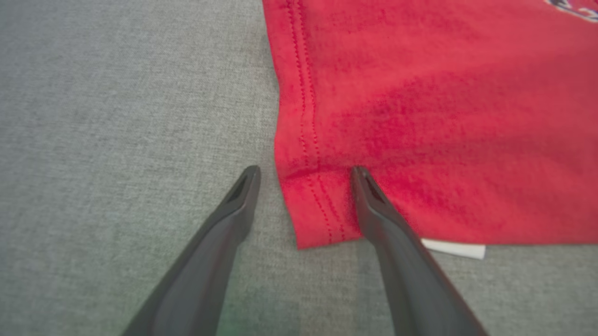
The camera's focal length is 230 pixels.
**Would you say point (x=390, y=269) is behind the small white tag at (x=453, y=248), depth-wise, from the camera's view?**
no

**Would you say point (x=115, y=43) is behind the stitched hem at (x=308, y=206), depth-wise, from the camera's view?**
yes

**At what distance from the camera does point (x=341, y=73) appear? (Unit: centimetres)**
10.6 cm

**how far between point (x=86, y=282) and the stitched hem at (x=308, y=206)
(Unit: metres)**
0.088 m

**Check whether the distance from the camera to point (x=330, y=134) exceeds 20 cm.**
no

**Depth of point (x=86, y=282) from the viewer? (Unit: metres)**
0.080 m

